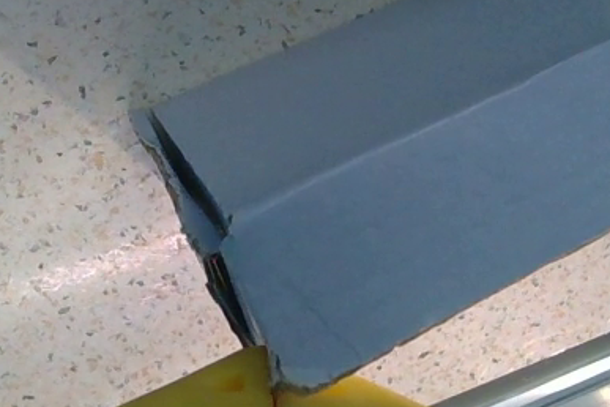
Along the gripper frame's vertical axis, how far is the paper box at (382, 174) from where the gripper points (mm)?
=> The TCP, moving up or down in the gripper's own frame to center on the paper box at (382, 174), needs to go 29 mm up.
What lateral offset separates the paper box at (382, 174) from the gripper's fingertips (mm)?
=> Roughly 16 mm right for the paper box at (382, 174).
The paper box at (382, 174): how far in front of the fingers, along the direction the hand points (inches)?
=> Looks like 0.6 in.
